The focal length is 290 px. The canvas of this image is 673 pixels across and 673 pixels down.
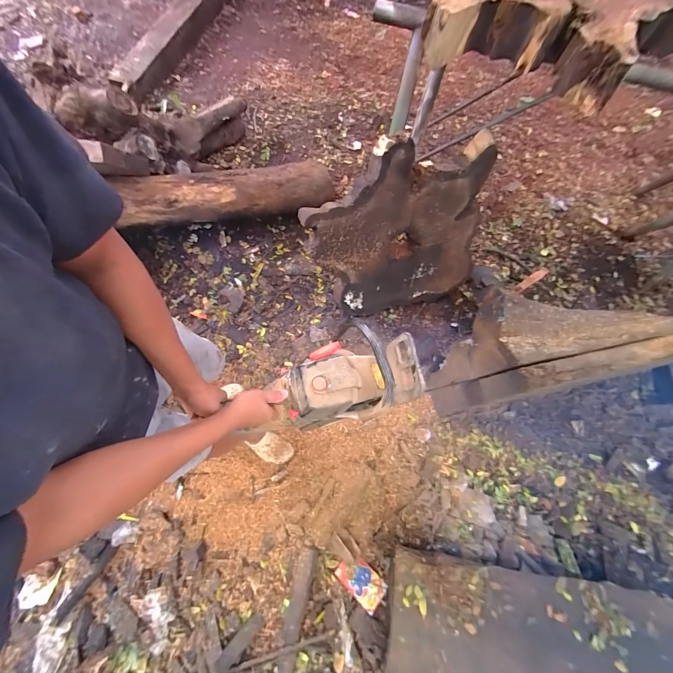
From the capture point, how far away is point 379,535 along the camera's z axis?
1058mm

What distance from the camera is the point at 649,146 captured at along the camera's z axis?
1630 millimetres

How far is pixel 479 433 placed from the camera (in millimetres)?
1189

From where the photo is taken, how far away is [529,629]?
0.867m

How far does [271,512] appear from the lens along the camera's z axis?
1090 millimetres

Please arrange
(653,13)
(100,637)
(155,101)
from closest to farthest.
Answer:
(653,13) → (100,637) → (155,101)

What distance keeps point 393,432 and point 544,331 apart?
0.654 metres

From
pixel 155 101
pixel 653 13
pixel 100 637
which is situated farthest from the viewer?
pixel 155 101

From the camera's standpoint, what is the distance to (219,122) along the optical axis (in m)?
1.483

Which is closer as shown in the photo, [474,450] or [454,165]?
[454,165]

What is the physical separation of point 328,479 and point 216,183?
4.280 ft

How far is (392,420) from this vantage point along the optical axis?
1.204 metres

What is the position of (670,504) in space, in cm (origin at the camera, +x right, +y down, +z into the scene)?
(122.9, 61.8, 107.3)

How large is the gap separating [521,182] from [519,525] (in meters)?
1.668

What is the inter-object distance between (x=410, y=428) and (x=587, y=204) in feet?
5.030

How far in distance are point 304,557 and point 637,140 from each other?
8.754 feet

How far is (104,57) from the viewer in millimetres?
1719

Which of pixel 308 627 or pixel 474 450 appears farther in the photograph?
pixel 474 450

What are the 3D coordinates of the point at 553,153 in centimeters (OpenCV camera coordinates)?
(121.3, -102.0, 163.0)

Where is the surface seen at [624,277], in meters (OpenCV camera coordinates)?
(1.400, -0.289, 1.417)

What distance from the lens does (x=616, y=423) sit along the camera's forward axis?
3.936 ft

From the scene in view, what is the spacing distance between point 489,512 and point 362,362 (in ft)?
2.928

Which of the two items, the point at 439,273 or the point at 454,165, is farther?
the point at 439,273
